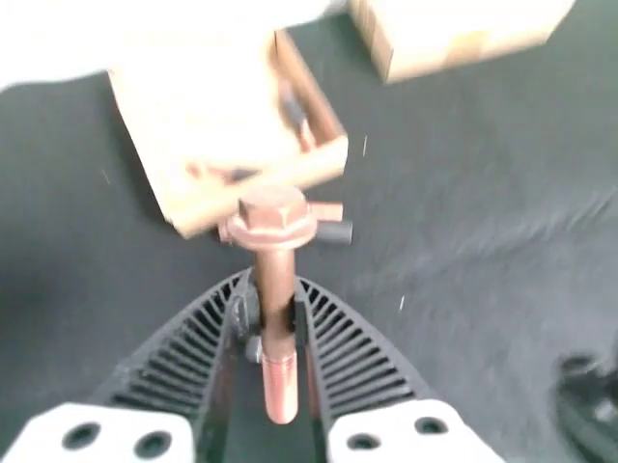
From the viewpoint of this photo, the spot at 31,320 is 0.339 meters away.
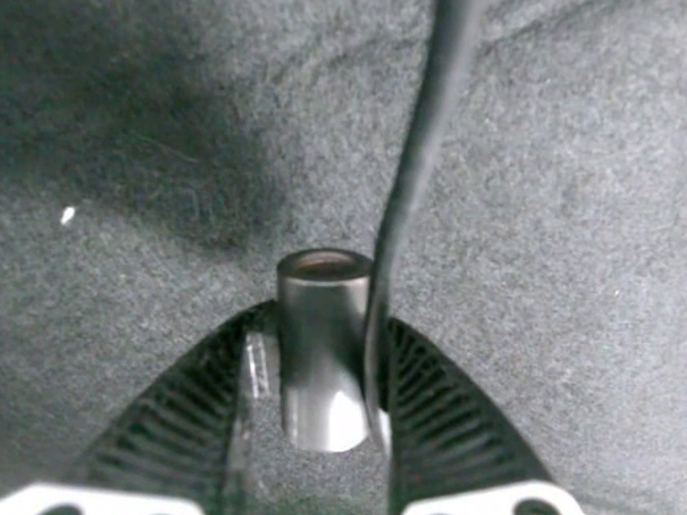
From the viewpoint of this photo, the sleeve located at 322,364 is 0.110 meters away.
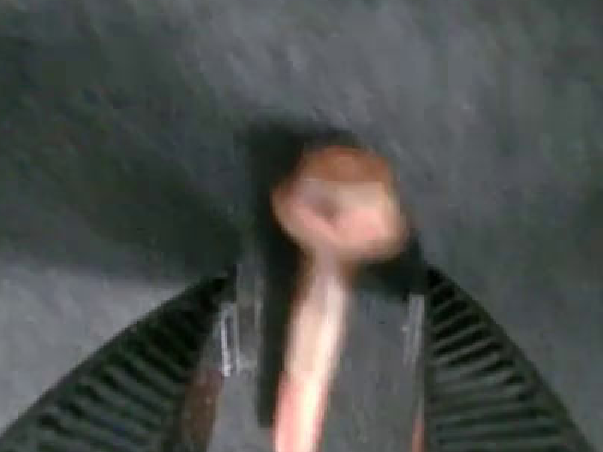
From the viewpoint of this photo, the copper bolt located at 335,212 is 0.108 meters away.
